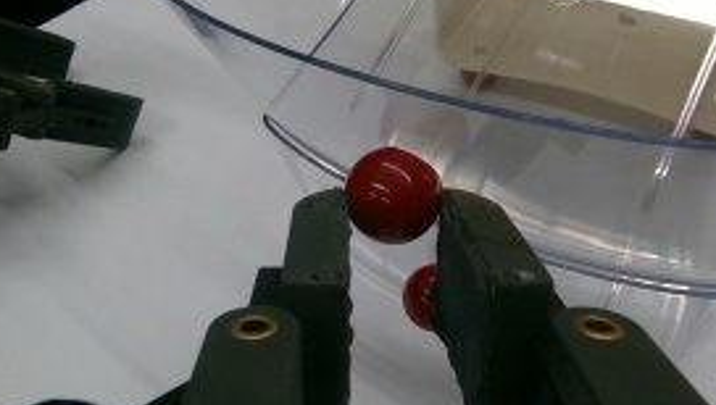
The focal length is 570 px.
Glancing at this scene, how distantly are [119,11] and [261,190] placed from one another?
19.9 cm

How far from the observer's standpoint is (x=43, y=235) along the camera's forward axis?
224 mm

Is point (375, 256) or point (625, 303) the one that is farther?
point (375, 256)

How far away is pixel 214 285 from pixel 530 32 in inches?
6.59

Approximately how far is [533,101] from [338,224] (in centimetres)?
17.0

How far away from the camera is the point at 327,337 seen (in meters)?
0.07

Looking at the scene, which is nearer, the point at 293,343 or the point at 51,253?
the point at 293,343

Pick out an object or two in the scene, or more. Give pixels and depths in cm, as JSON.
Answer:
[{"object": "small glossy red ball", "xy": [393, 193], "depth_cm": 10.2}]

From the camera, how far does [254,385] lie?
0.06m

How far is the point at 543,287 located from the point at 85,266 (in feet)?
0.61

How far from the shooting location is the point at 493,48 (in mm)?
247

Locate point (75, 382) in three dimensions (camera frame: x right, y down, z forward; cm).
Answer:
(-8.9, 5.7, 17.8)

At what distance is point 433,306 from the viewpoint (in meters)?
0.12

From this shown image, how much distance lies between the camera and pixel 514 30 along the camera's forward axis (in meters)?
0.25

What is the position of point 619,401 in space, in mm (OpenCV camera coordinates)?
(27, 20, 59)

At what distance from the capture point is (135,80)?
0.29 meters

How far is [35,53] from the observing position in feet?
0.93

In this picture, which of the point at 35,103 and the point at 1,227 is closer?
the point at 35,103
